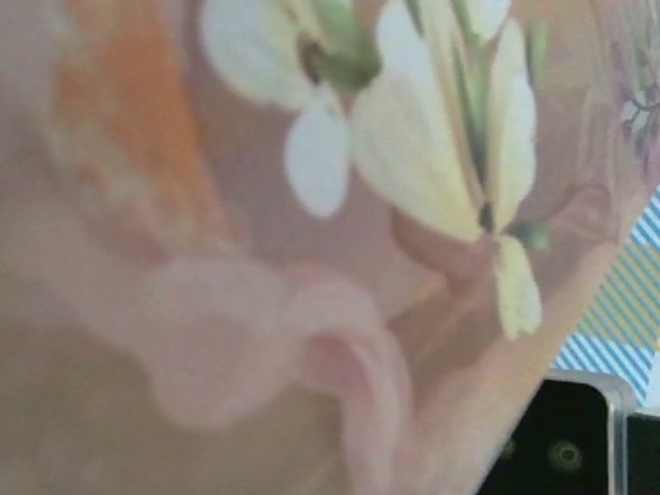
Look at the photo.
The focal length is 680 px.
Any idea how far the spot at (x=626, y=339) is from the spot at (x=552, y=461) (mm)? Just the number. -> 454
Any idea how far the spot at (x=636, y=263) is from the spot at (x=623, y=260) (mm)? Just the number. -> 11
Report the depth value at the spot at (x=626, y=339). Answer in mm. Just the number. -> 607
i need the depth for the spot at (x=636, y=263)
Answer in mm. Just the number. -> 597
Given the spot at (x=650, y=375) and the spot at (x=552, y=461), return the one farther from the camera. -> spot at (x=650, y=375)
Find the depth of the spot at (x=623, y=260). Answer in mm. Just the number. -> 601
